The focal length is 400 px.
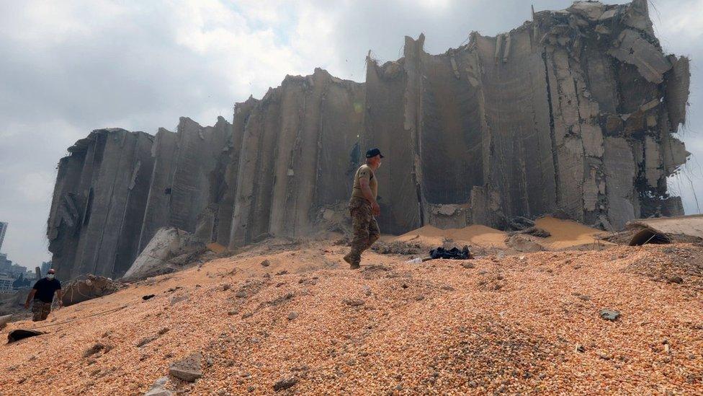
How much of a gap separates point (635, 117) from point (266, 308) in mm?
11531

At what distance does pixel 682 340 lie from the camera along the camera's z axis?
1.99 metres

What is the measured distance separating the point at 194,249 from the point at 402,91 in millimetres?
8957

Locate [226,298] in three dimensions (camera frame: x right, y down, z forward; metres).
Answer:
(-1.20, 0.96, 3.88)

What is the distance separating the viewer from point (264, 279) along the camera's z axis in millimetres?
4418

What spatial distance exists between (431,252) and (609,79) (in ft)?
28.6

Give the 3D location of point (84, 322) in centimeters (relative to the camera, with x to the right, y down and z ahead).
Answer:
(-319, 149, 482)

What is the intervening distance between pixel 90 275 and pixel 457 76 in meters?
11.4

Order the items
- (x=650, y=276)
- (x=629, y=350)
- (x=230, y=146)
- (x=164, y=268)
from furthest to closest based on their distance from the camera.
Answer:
(x=230, y=146), (x=164, y=268), (x=650, y=276), (x=629, y=350)

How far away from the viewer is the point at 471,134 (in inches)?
475

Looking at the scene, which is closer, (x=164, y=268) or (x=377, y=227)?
(x=377, y=227)

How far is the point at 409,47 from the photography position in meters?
12.8

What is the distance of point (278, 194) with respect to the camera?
1309 cm

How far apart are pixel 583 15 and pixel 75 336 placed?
1350cm

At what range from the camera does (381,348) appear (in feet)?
7.52

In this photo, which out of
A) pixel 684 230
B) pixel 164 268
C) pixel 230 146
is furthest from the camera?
pixel 230 146

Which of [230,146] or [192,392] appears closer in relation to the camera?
[192,392]

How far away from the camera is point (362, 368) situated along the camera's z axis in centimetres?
213

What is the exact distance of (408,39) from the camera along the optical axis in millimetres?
12906

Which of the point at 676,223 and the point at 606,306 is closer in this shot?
the point at 606,306

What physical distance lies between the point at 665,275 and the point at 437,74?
1117 centimetres

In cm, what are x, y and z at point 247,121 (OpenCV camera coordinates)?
(-395, -290, 1532)

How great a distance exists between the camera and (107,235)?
58.7 feet
